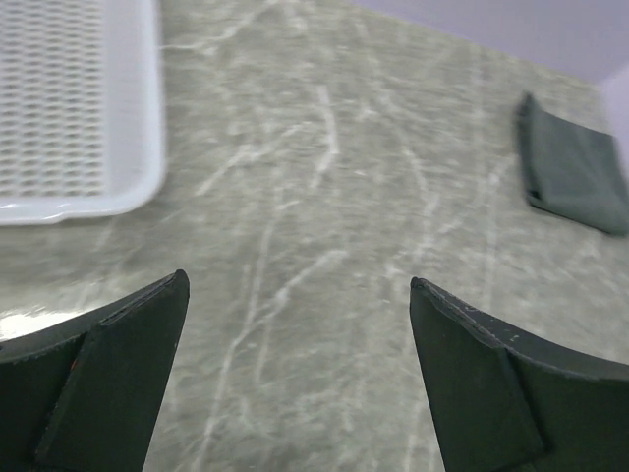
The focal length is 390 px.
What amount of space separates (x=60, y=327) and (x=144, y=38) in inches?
11.00

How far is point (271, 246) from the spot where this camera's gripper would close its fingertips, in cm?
24.7

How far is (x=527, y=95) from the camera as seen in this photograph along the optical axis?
0.623 metres

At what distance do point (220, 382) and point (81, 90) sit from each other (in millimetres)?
303

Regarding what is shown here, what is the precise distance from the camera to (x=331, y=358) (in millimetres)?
379

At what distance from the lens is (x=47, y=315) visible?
0.301 meters

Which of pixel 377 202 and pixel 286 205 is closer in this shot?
pixel 286 205

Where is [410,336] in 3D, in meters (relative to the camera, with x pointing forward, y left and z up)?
(0.422, -0.107, -0.108)

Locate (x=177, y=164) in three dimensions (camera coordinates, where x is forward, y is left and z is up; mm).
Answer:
(383, 135, 74)

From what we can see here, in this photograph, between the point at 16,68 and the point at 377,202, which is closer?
the point at 16,68

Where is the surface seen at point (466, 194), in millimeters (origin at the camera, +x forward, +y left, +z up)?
(531, -212, 61)

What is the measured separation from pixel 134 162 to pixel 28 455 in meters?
0.336

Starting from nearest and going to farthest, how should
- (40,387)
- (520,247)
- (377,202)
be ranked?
(40,387) → (377,202) → (520,247)

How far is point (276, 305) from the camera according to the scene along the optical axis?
0.375 meters

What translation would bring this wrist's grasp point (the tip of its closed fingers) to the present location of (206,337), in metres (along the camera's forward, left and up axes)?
(0.191, 0.088, -0.070)

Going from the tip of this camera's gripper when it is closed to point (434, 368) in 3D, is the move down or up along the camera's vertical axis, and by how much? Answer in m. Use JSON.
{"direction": "down", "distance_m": 0.022}

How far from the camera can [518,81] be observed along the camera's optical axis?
0.683 m

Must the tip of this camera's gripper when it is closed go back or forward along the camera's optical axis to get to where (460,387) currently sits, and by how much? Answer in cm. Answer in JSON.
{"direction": "back", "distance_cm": 5.2}

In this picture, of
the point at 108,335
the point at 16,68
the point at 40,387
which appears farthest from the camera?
the point at 16,68

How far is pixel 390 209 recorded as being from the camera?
469mm

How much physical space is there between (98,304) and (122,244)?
55 millimetres

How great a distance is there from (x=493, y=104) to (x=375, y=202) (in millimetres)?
329

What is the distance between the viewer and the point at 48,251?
31.5cm

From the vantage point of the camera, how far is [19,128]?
0.332 metres

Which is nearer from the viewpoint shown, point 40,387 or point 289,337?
point 40,387

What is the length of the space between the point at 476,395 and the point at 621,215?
689mm

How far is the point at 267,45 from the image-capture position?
1.577 ft
